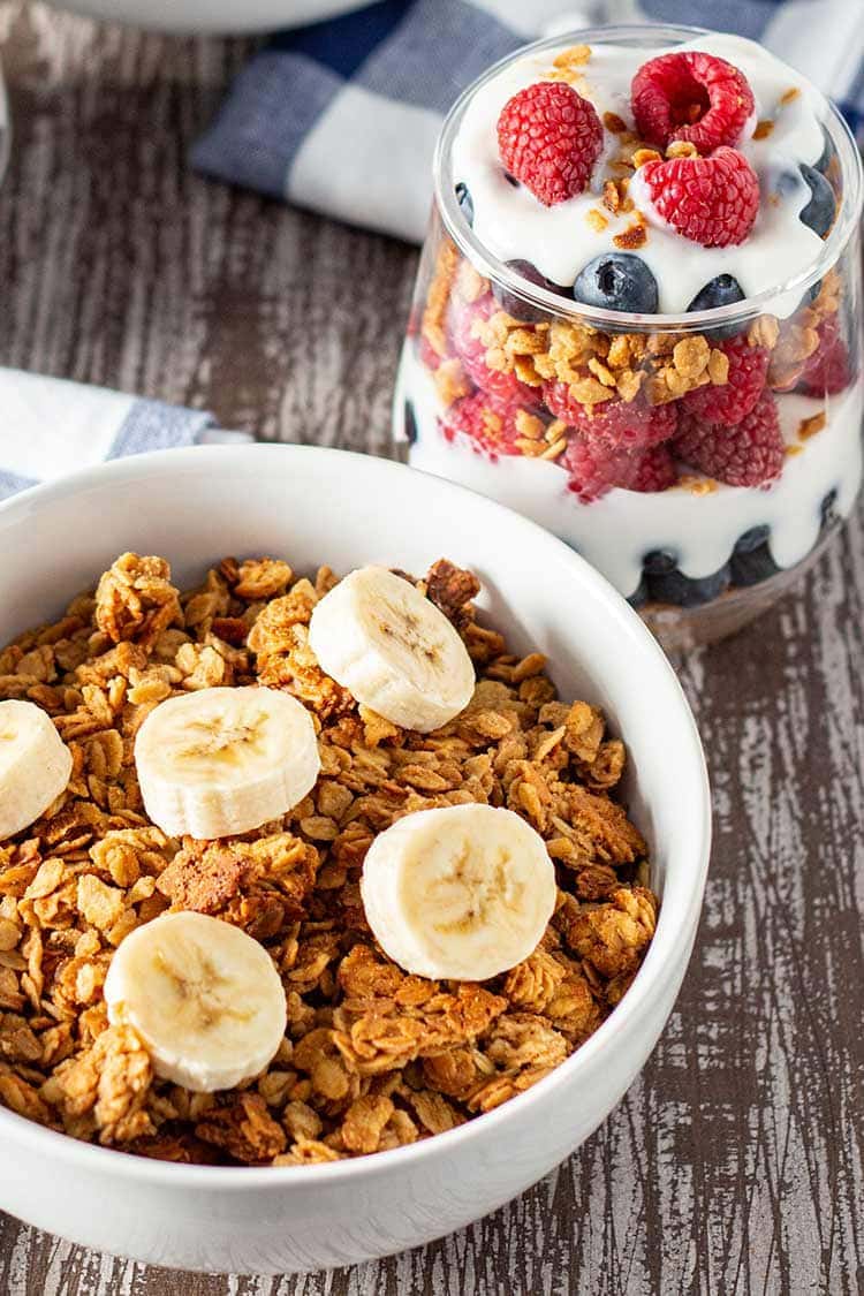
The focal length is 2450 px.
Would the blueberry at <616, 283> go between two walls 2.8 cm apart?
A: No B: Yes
B
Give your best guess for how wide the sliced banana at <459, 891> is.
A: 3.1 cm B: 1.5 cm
A
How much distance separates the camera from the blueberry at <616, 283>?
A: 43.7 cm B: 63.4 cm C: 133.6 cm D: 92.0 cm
A
